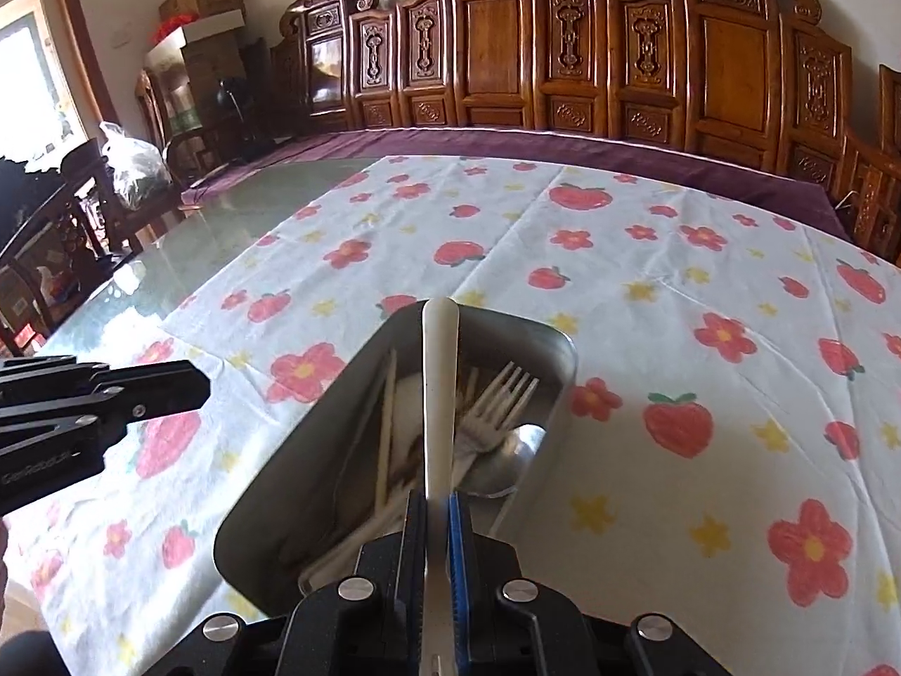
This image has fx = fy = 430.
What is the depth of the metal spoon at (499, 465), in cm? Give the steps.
Physical size ≈ 4.8 cm
Endpoints: (481, 497), (523, 425)
Apparent size = √((523 − 481)² + (497 − 425)²) = 83 px
Distance from the camera = focal length × physical size / apparent size = 430 × 4.8 / 83 = 24.9 cm
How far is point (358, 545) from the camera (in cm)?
21.6
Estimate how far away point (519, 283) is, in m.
0.371
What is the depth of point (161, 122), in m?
1.273
